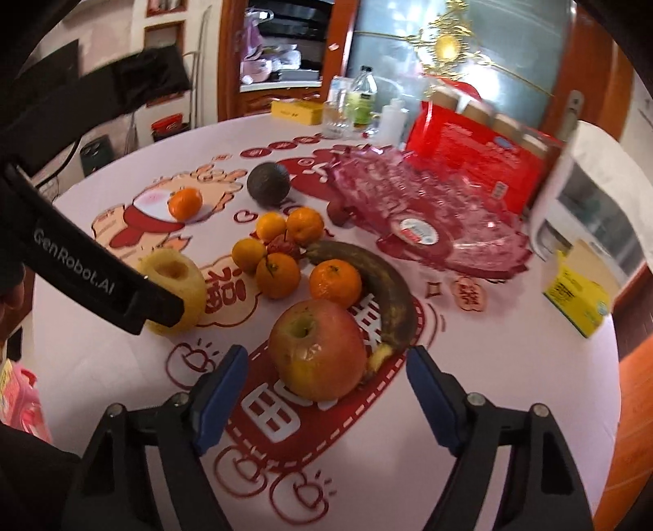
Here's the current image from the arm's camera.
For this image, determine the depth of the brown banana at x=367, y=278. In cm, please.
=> About 22.4 centimeters
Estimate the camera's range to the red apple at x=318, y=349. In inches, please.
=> About 5.5 inches
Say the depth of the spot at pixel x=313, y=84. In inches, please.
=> About 54.9 inches
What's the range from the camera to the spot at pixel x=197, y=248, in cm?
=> About 24.9 centimeters
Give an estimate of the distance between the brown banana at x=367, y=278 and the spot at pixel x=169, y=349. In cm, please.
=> About 18.7 centimeters
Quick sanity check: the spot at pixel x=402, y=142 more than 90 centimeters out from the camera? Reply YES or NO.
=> NO
